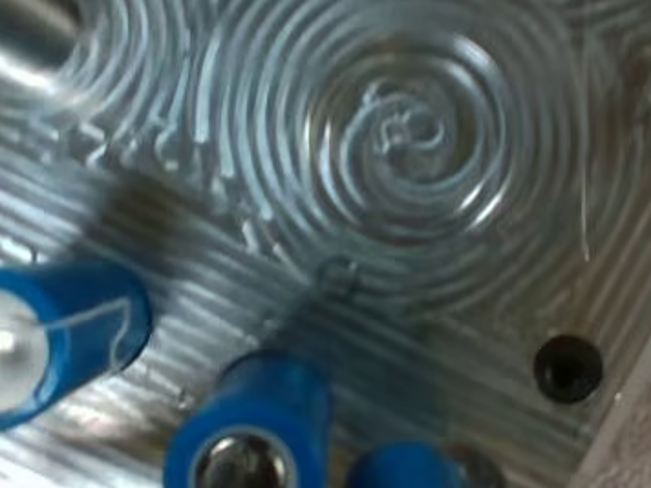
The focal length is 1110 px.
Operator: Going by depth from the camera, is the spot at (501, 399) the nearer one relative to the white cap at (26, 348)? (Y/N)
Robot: N
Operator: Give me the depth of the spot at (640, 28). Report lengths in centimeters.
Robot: 16.9 cm
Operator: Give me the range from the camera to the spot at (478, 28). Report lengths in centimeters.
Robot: 17.0 cm
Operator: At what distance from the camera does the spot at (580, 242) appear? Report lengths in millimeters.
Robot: 170 mm
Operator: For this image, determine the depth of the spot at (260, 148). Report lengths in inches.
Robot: 6.7 in
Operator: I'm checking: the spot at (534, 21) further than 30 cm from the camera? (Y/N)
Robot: N
